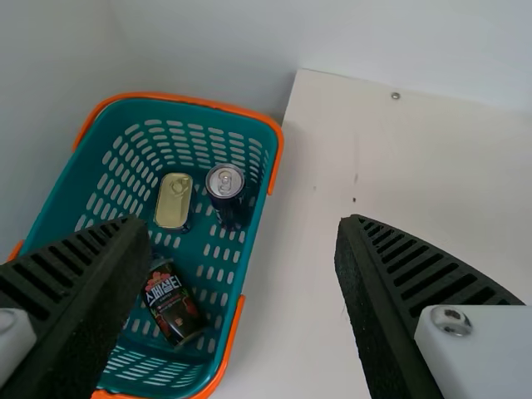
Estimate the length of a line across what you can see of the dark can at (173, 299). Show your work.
Real size: about 6.0 cm
Edges: (151, 312), (188, 291)
Size in pixels = sqrt((188 - 151)^2 + (312 - 291)^2) = 43 px
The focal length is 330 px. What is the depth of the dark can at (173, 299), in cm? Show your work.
Depth = focal length * real size / size in pixels = 330 * 6.0 / 43 = 46.0 cm
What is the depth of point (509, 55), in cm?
44.7
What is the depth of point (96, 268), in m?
0.088
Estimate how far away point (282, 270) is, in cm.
42.3
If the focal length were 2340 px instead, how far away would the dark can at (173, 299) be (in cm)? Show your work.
Depth = focal length * real size / size in pixels = 2340 * 6.0 / 43 = 326.5 cm
